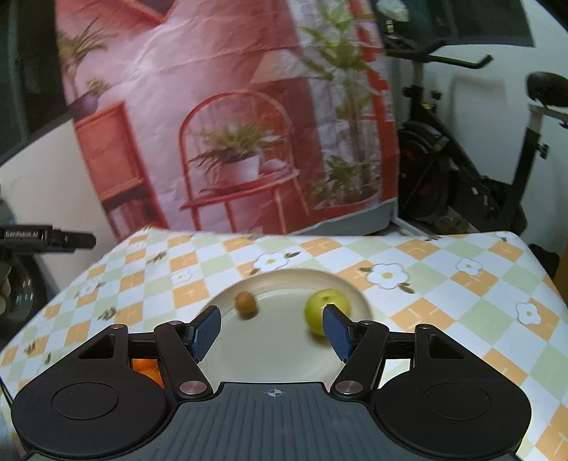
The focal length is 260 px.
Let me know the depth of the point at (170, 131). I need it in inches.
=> 30.8 inches
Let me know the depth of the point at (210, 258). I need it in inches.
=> 18.5 inches
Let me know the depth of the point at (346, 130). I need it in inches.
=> 38.3 inches
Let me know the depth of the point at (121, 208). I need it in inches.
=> 32.5 inches
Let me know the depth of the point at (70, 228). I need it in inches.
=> 40.6 inches
